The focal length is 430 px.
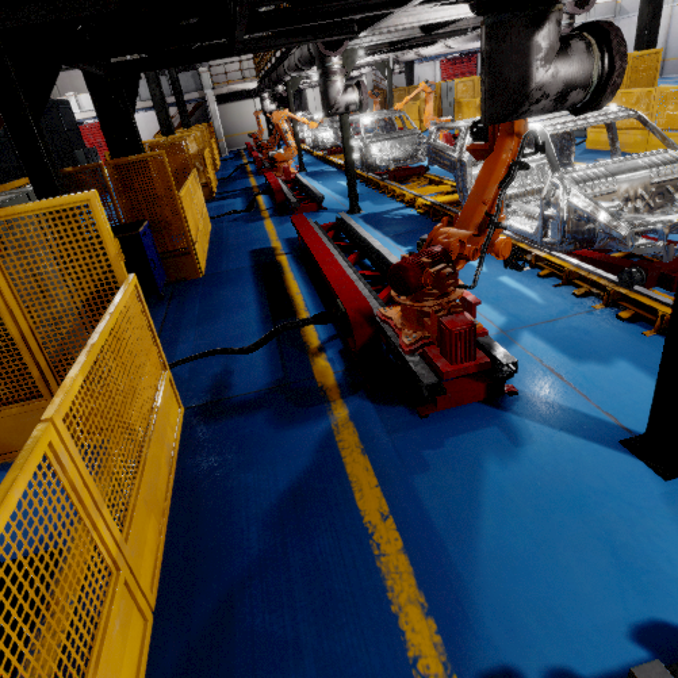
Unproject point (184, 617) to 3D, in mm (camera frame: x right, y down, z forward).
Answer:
(-921, 1630, 2649)

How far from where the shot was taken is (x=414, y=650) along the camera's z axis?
7.89 feet

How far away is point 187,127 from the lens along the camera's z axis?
2156 cm

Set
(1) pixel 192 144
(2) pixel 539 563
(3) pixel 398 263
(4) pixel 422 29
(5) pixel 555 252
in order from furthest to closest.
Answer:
(1) pixel 192 144
(4) pixel 422 29
(5) pixel 555 252
(3) pixel 398 263
(2) pixel 539 563

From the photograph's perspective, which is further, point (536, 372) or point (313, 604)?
point (536, 372)

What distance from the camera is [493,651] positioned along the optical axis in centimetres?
237

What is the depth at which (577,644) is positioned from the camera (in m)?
2.37

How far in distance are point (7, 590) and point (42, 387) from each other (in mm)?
1642

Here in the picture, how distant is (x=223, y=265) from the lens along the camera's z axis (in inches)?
319

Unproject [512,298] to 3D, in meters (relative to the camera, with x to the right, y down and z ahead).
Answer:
(2.11, -0.53, 5.49)

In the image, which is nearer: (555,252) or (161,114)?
(555,252)

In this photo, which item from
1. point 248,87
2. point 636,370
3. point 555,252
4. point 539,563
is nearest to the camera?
point 539,563

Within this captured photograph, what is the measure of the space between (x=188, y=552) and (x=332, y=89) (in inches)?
305

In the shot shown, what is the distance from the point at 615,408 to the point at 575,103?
2.35 meters

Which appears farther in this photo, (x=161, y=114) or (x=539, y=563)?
(x=161, y=114)

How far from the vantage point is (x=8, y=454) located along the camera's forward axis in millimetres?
4022

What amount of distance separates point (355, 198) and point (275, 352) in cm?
599

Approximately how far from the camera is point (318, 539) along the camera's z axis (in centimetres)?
299

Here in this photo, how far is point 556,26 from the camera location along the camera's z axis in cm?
269

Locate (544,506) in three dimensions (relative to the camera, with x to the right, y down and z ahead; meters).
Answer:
(1.32, 1.07, 3.02)

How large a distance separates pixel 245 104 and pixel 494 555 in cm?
3413

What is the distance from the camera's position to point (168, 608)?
2.70 meters

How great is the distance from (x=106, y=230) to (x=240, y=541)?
8.36 ft
